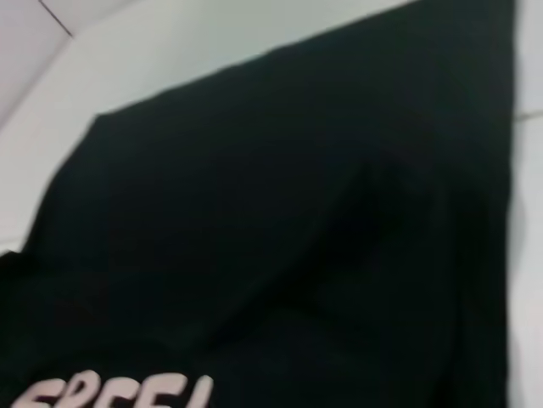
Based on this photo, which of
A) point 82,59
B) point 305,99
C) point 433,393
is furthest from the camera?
point 82,59

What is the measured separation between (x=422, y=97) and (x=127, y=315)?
0.28 metres

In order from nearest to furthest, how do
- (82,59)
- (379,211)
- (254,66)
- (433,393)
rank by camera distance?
(433,393) < (379,211) < (254,66) < (82,59)

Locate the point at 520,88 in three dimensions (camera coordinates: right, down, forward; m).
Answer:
(0.163, -0.078, 0.347)

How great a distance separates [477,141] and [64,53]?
973 mm

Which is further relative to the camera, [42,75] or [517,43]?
[42,75]

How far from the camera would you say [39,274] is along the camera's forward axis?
0.52 metres

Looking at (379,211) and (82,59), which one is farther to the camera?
(82,59)

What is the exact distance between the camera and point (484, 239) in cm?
28.4

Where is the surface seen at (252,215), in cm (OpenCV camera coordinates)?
(-1.9, 0.8, 39.7)

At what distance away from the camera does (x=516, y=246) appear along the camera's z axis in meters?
0.28

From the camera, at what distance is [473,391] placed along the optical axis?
0.770 feet

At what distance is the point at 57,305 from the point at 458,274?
1.159 feet

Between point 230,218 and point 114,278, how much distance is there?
12.0 cm

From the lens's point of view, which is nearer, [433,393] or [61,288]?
[433,393]

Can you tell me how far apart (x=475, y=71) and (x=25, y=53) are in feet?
2.97

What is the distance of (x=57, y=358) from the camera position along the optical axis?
1.353 ft

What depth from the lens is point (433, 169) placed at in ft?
1.07

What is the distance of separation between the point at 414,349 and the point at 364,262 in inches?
2.70

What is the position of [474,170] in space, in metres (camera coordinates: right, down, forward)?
(0.120, -0.021, 0.314)

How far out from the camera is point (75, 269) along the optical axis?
0.49 m

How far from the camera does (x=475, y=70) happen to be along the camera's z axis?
37.3 cm

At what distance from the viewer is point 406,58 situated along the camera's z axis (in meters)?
0.42
